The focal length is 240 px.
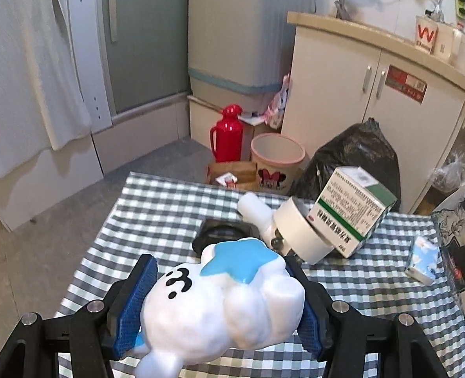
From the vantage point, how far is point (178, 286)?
7.7 cm

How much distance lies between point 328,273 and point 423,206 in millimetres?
968

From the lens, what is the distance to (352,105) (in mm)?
783

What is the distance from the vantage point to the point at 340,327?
64mm

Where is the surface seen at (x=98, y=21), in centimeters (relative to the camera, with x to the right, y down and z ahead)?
(-54.9, -72.1, 71.9)

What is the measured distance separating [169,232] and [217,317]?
0.778 ft

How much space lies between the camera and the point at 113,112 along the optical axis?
104.3 cm

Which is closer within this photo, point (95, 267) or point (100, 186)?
point (95, 267)

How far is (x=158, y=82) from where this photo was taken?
3.703ft

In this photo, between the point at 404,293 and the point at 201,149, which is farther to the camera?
the point at 201,149

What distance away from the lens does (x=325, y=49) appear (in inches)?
29.15

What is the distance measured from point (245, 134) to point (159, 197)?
0.819 meters

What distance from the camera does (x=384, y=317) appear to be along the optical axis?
21.6 cm

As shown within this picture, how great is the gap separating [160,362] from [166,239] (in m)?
0.233

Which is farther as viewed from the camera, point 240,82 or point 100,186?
point 100,186

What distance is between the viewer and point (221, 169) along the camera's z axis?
0.847 meters

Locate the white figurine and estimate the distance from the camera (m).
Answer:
(227, 314), 0.071 m

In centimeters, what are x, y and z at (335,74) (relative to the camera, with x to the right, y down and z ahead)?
(38.8, -42.6, 76.7)
